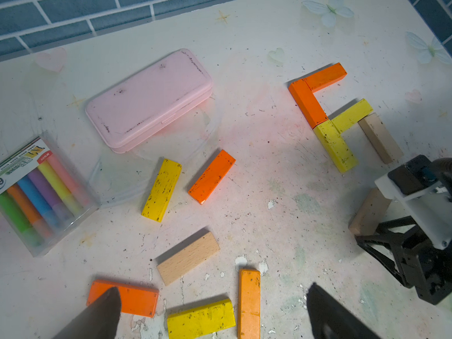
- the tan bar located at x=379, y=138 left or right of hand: right
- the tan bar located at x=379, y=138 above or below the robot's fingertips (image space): above
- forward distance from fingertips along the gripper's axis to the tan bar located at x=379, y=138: 278 millimeters
